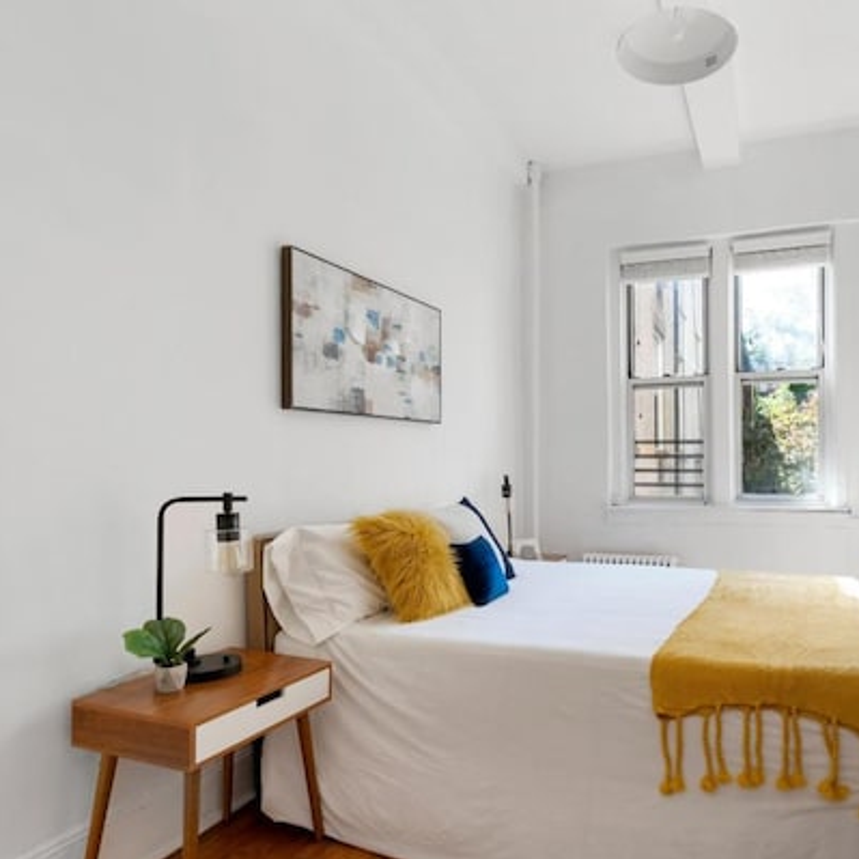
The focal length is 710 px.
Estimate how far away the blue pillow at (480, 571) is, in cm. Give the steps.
Endpoints: (472, 538), (493, 601)
Actual span ≈ 24.2 cm
Span in the image = √((493 - 472)² + (601 - 538)²) = 66 px
Depth = focal length · actual span / span in the image = 710 · 24.2 / 66 = 260.3 cm
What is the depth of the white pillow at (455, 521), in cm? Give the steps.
Endpoints: (450, 503), (467, 542)
Actual span ≈ 16.7 cm
Span in the image = √((467 - 450)² + (542 - 503)²) = 43 px
Depth = focal length · actual span / span in the image = 710 · 16.7 / 43 = 275.7 cm
